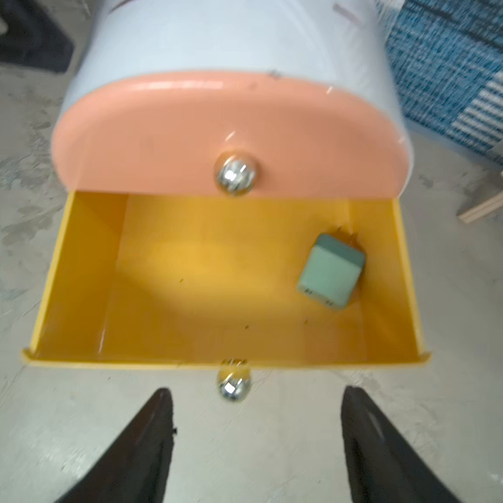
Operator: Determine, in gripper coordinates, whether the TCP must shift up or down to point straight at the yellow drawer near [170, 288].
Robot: Move the gripper down.
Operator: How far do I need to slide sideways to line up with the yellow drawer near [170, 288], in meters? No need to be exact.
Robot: Looks like 0.08 m to the left.
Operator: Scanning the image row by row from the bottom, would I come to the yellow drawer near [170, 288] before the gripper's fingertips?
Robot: No.
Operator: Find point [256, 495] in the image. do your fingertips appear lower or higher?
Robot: The fingertips are higher in the image.
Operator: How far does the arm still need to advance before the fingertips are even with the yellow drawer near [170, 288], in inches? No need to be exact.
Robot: 5 in more.
